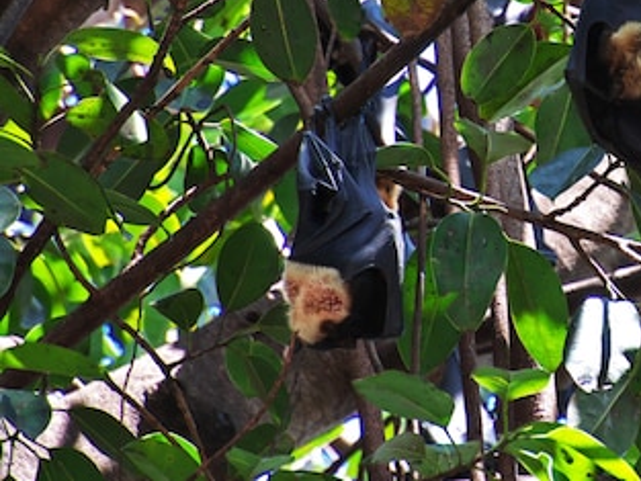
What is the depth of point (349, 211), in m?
6.877
